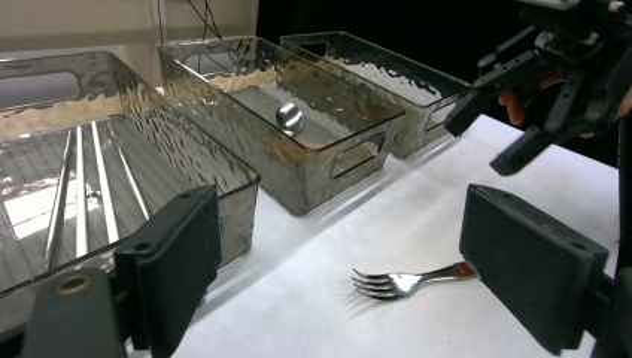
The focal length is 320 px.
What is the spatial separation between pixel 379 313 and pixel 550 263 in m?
0.187

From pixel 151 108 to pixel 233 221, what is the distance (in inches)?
6.59

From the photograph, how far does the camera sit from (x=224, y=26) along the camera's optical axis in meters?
1.485

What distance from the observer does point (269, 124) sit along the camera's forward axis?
0.911 feet

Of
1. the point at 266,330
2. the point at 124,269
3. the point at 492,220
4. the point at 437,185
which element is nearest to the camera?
the point at 124,269

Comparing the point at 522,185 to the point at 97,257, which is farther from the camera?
the point at 522,185

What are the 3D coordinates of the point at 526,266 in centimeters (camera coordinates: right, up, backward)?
(5.1, -2.1, -7.7)

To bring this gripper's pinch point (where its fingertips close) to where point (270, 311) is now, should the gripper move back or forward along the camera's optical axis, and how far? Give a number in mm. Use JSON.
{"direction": "forward", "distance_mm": 113}

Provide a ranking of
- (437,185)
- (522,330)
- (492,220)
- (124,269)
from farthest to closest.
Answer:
(437,185)
(522,330)
(492,220)
(124,269)

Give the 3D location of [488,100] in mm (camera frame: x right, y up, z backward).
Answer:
(157, 72, -294)

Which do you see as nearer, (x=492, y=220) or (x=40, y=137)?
(x=492, y=220)

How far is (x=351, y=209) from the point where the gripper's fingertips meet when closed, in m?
0.215

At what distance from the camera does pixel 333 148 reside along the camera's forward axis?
0.272 meters

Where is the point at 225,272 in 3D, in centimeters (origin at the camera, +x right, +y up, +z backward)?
(-6.8, -7.0, -24.5)

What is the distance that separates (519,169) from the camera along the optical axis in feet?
0.811

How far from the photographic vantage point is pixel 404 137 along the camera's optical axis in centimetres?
40.1

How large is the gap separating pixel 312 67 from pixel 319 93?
1.34 inches

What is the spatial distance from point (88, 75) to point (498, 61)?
1.336 ft

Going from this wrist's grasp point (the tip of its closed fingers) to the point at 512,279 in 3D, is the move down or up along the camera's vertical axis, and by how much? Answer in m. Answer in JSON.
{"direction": "down", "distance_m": 0.018}

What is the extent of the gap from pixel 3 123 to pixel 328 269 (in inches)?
13.58

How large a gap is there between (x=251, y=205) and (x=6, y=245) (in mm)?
178

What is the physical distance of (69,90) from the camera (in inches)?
13.76

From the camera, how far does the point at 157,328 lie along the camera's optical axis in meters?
0.064

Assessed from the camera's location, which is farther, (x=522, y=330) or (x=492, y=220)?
(x=522, y=330)

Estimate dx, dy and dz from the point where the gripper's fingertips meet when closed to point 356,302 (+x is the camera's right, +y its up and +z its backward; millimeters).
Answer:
(21, -85, -131)

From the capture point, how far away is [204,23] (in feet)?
4.687

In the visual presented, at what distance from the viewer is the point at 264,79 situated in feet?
1.658
